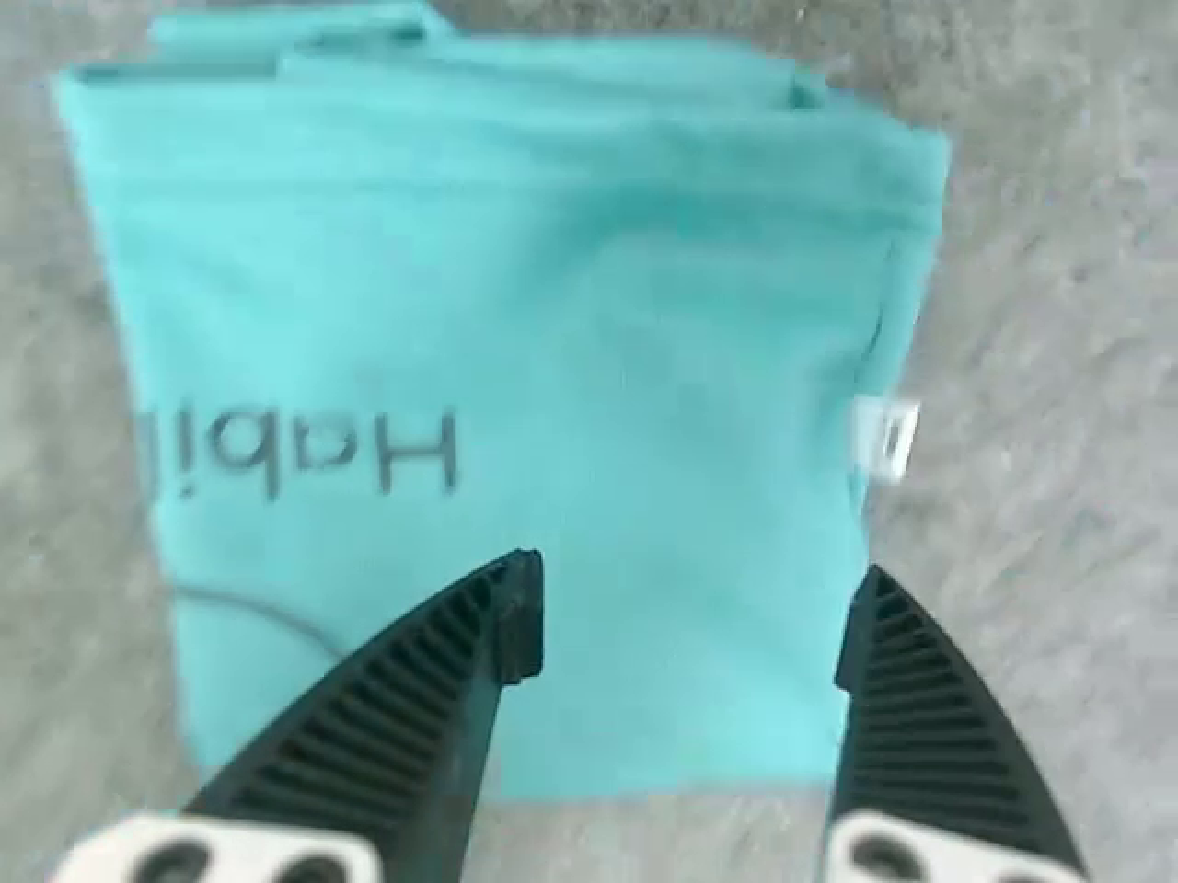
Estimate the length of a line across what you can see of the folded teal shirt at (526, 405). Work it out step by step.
Actual size ~ 15.0 cm
Edges: (130, 372), (878, 435)
Size in pixels = sqrt((878 - 130)**2 + (435 - 372)**2) = 751 px
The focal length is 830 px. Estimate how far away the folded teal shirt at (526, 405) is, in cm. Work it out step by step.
Depth = focal length * actual size / size in pixels = 830 * 15.0 / 751 = 16.6 cm
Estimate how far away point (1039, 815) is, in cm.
7.9
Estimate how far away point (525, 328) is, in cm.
16.7
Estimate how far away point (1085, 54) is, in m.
0.191
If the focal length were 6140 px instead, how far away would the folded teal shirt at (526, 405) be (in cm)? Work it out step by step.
Depth = focal length * actual size / size in pixels = 6140 * 15.0 / 751 = 122.6 cm
